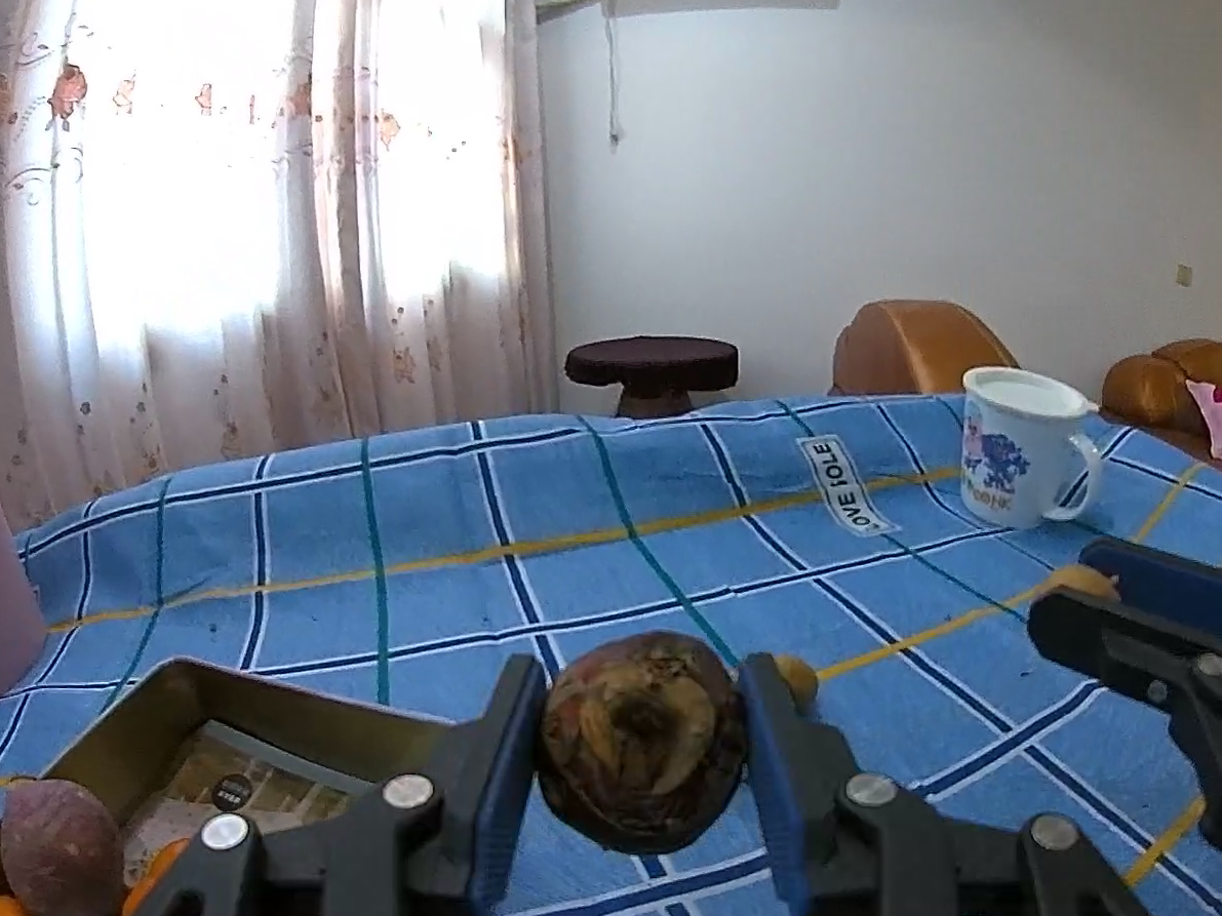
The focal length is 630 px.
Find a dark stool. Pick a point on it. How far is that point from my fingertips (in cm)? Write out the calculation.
Where the fingertips would meet: at (638, 677), depth ≈ 13.1 cm
Dark stool: at (652, 366), depth ≈ 201.6 cm
Ahead = object depth − fingertip depth = 201.6 − 13.1 = 188.5 cm
Right of the fingertips ≈ 4.0 cm
Down from the fingertips ≈ -51.7 cm
Straight-line distance = √(ahead² + right² + down²) = √(188.5² + 4.0² + (-51.7)²) = 195.5 cm
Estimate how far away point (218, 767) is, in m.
0.199
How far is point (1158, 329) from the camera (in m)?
1.972
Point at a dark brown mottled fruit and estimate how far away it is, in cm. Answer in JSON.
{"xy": [642, 757], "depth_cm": 9.6}
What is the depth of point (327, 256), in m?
1.211
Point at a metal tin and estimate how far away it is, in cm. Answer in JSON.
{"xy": [175, 704], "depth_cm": 19.8}
